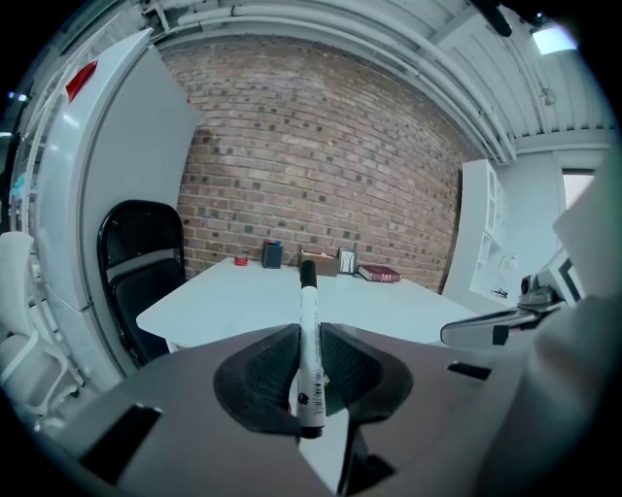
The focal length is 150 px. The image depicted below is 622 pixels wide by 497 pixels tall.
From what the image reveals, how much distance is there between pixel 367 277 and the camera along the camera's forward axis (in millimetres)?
776

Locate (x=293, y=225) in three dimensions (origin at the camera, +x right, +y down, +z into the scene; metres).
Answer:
(-0.100, -0.127, 0.790)

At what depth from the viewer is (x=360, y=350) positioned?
0.066 metres

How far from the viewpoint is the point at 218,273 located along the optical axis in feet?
1.691

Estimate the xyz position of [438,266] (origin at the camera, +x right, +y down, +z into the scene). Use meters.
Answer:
(1.172, 0.163, 1.093)

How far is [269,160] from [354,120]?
61.0cm

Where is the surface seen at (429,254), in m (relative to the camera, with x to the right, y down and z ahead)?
(0.990, 0.051, 1.039)

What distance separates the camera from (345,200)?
0.823 meters

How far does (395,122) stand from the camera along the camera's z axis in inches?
31.22

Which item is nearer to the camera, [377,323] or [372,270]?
[377,323]

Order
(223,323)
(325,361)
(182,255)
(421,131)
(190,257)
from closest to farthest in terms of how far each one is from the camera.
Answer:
(325,361), (223,323), (182,255), (190,257), (421,131)

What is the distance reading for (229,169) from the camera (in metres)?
0.669

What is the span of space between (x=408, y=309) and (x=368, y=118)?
114.5cm

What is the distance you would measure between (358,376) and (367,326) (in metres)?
0.348

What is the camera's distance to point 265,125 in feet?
2.163

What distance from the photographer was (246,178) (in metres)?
0.696

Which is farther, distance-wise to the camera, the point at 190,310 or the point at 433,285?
the point at 433,285

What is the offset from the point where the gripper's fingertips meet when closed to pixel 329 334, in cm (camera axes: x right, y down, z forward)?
(0.6, 0.9, -1.3)

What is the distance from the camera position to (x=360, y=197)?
83.7 cm

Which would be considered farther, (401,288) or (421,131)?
(421,131)

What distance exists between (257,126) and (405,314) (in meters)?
1.134

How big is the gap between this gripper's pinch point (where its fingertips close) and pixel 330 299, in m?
0.404

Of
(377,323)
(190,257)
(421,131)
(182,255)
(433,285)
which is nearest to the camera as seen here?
(377,323)

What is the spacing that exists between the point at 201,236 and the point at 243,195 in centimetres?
32.5

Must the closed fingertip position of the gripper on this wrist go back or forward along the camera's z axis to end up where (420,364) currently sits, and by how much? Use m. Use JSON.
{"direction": "back", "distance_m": 0.068}

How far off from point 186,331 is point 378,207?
103.7 cm

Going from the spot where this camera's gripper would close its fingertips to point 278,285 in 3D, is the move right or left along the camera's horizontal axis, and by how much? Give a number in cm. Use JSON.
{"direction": "left", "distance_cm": 12.9}
